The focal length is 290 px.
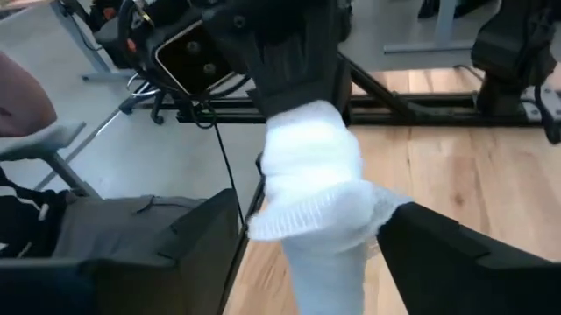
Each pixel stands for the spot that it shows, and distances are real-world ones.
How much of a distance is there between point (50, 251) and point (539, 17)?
87.3 cm

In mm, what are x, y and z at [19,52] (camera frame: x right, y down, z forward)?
(-3245, -1275, 3511)

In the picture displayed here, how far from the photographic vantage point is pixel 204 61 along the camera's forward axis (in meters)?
0.174

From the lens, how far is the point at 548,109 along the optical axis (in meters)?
0.426

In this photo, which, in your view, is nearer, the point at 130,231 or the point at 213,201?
the point at 213,201

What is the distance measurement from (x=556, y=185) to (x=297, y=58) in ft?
1.477

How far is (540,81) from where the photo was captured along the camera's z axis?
394 millimetres

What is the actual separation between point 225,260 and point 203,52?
13.0 cm

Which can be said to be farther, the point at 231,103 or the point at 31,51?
the point at 31,51

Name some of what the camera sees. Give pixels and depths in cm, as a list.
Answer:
- roll (312,162): 9.6 cm

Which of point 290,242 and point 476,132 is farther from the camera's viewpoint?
point 476,132

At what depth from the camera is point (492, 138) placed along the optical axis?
0.449 metres

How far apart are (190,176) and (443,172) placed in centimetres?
135.2

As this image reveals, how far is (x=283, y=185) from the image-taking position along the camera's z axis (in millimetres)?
98

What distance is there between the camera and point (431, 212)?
0.083 m

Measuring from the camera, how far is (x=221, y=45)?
0.132 meters

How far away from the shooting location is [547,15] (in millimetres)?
341

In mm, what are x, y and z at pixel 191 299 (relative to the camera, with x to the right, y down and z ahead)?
(-19, 32, 62)
